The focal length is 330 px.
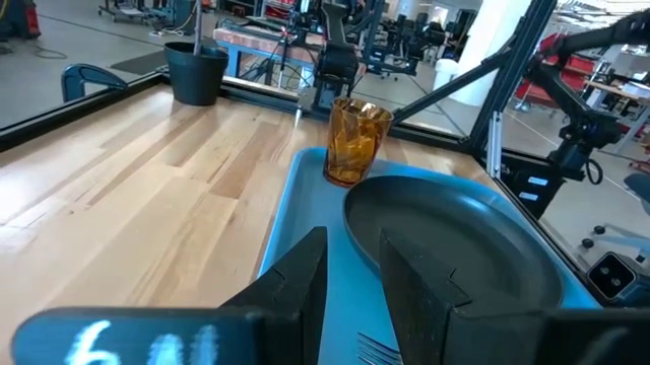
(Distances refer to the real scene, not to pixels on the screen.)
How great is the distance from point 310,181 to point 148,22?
18.867 feet

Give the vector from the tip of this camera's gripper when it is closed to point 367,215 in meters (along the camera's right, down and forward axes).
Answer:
(0.041, 0.020, 0.317)

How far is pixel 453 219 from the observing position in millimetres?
472

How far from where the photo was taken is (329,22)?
2.464 feet

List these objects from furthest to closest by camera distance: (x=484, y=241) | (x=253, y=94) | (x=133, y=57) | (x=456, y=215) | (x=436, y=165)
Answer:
(x=133, y=57) → (x=253, y=94) → (x=436, y=165) → (x=456, y=215) → (x=484, y=241)

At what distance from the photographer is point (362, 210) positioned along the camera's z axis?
16.82 inches

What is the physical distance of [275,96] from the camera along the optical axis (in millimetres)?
765

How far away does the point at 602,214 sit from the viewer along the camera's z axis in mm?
2727

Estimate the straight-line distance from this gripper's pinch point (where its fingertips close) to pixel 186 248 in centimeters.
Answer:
26.1

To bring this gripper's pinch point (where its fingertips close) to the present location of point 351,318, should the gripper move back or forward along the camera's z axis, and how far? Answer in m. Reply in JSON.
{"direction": "forward", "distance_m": 0.181}

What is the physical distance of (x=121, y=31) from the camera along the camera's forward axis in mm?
4350

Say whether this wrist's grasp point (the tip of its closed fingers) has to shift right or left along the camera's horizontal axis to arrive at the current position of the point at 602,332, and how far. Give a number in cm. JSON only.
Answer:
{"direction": "right", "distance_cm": 2.0}

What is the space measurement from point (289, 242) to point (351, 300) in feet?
0.298

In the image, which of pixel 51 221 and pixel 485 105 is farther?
pixel 485 105

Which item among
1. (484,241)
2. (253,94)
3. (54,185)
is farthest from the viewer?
(253,94)

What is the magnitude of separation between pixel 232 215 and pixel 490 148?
22.49 inches

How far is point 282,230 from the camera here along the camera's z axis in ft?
1.143

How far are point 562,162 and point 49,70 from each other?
356.3 cm

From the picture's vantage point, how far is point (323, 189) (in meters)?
0.477

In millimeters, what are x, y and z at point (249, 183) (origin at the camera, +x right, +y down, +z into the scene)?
(-107, -3, 451)

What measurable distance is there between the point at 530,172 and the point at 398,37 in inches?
58.48

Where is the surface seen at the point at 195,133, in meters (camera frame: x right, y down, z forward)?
(-0.219, -0.087, 0.545)

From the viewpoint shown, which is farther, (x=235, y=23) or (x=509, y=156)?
(x=235, y=23)

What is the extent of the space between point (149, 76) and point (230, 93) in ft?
0.539

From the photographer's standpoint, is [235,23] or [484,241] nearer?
[484,241]

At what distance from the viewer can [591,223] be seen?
99.39 inches

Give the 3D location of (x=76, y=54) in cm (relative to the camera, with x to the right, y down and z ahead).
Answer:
(-245.1, -128.6, 317.8)
